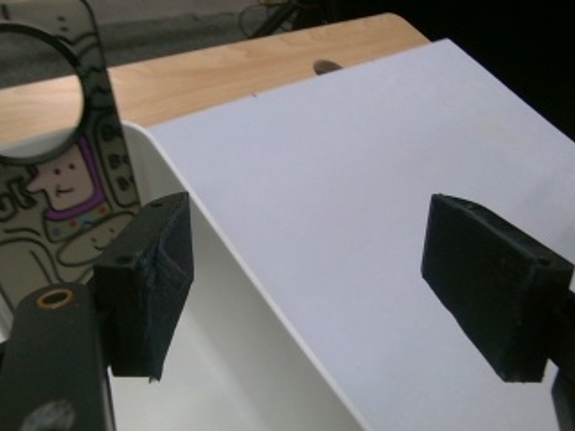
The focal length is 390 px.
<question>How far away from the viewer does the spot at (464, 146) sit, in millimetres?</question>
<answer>~464 millimetres</answer>
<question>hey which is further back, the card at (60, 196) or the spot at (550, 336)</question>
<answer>The card at (60, 196)</answer>
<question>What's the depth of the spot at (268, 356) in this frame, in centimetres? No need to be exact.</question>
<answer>~19 centimetres</answer>
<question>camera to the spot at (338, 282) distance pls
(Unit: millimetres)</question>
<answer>~303 millimetres</answer>
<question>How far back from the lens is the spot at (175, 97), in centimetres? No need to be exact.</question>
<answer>~39 centimetres</answer>
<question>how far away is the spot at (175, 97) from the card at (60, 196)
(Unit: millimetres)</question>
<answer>~236 millimetres</answer>
